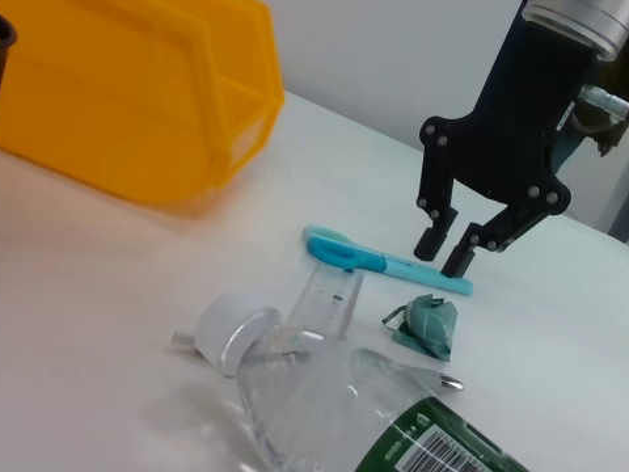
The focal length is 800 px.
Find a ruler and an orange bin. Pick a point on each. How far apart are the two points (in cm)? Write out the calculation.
Ruler: pixel (324, 308), depth ≈ 44.5 cm
Orange bin: pixel (143, 92), depth ≈ 42.3 cm
Offset across the image ≈ 15.1 cm
Depth offset = 44.5 − 42.3 = 2.2 cm
Total distance = √(offset across the image² + depth offset²) = √(15.1² + 2.2²) = 15.3 cm
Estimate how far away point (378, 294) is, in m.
0.489
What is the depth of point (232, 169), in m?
0.477
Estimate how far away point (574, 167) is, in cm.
229.4
